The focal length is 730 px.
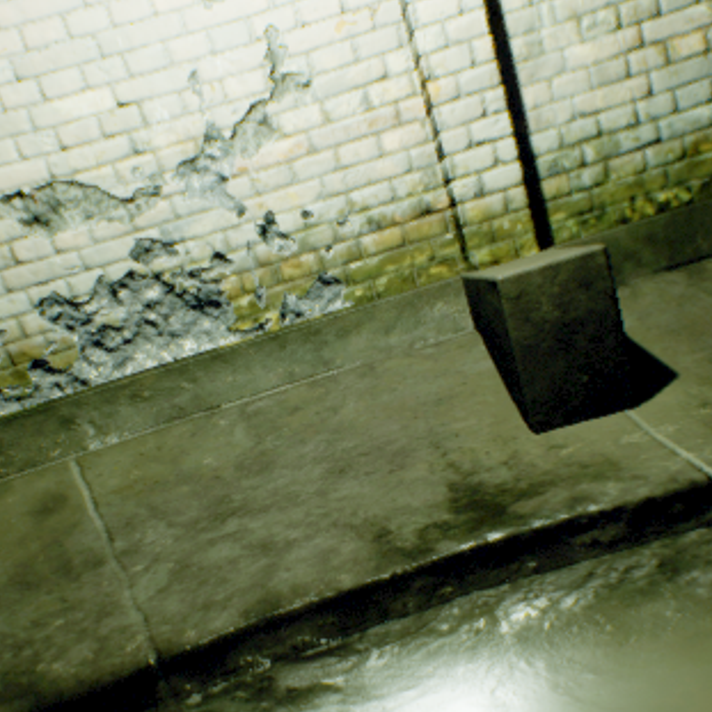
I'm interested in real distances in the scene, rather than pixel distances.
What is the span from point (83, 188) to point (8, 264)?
16.8 inches

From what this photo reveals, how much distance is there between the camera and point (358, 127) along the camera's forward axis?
3154 millimetres

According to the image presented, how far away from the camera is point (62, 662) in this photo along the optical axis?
5.82 feet

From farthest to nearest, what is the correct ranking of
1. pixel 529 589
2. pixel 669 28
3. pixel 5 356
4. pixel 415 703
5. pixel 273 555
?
pixel 669 28 > pixel 5 356 > pixel 273 555 > pixel 529 589 > pixel 415 703

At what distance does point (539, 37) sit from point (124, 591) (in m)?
2.64

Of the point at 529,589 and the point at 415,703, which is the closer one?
the point at 415,703

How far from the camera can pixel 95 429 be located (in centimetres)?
294

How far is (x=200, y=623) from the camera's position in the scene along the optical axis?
179cm

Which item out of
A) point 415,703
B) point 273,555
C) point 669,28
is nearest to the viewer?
point 415,703

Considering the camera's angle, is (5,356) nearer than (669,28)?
Yes

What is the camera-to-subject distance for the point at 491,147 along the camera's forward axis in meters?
2.99

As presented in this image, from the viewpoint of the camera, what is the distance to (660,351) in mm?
2706

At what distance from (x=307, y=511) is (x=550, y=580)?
834mm

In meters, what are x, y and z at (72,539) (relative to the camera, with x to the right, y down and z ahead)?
(-0.99, 0.64, 2.45)

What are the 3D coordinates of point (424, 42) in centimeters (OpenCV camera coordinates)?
(25, -115, 294)

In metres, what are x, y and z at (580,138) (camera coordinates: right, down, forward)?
(0.92, -0.87, 3.20)

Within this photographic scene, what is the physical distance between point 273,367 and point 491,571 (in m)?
1.51

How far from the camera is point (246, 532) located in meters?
2.29

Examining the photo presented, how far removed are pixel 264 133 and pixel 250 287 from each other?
62 centimetres

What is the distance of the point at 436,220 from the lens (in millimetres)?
3211

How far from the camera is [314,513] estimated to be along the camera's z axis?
7.53 ft

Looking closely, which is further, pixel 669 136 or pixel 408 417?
pixel 669 136

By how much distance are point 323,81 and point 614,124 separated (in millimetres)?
1202
